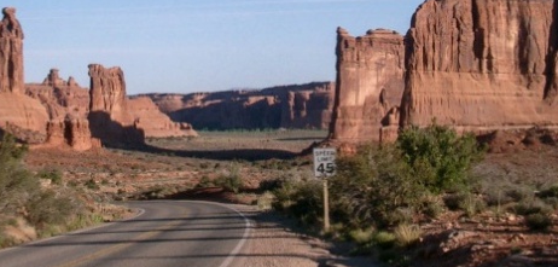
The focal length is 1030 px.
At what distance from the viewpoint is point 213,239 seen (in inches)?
881

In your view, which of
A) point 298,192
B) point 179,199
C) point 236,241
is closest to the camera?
point 236,241

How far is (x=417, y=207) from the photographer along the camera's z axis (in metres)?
23.8

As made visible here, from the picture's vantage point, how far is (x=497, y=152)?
2761 inches

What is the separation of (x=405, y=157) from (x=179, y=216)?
8191 millimetres

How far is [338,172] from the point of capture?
26506 mm

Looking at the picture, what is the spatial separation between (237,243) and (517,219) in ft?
18.6

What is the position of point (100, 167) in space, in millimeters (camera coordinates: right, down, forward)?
(-13561, 2574, 78456)

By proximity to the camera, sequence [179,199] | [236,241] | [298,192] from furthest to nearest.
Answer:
[179,199] → [298,192] → [236,241]

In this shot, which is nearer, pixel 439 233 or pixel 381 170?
pixel 439 233

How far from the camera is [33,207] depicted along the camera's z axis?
2824 cm

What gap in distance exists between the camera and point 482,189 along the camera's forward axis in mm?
32389

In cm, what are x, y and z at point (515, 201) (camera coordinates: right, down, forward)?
(619, 177, 2718)

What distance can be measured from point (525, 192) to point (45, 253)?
14.2 metres

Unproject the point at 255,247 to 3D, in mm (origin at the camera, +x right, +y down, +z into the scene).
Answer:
(-458, 2204, 20096)

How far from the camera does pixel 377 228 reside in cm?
2244

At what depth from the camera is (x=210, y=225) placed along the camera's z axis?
92.1 ft

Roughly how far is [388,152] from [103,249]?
328 inches

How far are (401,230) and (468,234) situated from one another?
2.06 m

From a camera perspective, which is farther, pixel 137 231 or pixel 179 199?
pixel 179 199

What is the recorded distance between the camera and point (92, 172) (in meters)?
72.8

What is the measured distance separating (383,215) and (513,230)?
17.7 ft

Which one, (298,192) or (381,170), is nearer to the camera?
(381,170)
